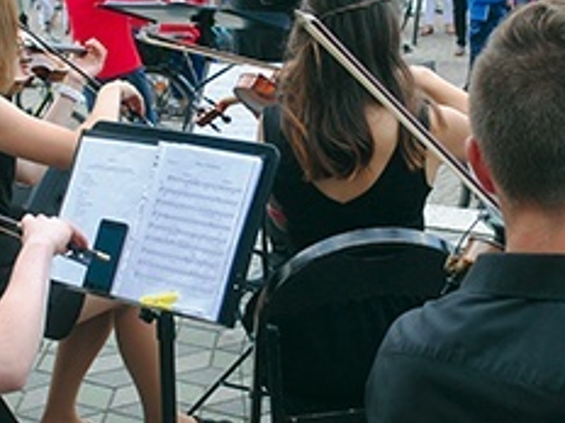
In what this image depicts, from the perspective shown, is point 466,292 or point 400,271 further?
point 400,271

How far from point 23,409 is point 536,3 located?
136 inches

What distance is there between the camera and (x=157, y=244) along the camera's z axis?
300cm

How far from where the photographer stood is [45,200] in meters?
3.93

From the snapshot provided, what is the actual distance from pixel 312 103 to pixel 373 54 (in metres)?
0.22

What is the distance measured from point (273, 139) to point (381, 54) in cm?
39

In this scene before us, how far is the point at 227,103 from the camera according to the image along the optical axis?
4815mm

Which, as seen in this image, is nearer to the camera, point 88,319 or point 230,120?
point 88,319

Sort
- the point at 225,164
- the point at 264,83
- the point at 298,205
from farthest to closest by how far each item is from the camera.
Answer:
the point at 264,83 > the point at 298,205 > the point at 225,164

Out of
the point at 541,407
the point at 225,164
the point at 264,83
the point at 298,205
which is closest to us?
the point at 541,407

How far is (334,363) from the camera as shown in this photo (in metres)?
3.36

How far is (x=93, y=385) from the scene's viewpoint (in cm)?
504

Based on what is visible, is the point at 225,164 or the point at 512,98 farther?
the point at 225,164

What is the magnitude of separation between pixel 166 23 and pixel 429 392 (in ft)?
11.5

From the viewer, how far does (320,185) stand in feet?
11.9

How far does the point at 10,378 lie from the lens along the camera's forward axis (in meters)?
2.55

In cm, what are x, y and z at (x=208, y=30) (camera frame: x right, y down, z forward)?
(-30, -74, 524)

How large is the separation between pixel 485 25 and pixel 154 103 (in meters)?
3.87

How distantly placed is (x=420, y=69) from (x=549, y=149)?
2.68 m

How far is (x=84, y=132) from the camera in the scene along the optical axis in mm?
3226

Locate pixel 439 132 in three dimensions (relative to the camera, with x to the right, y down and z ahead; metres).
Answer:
(0.46, -0.23, 3.74)

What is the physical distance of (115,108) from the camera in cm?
425

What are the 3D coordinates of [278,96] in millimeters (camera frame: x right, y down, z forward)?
(-10, -330, 3661)
